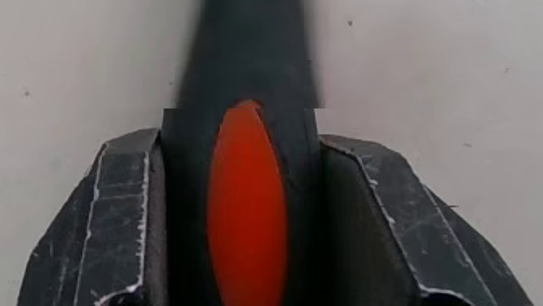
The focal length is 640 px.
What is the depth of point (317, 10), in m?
0.103
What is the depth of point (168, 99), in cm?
9.9
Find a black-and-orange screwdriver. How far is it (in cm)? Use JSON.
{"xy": [248, 154], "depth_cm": 9.0}
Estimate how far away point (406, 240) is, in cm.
6.9
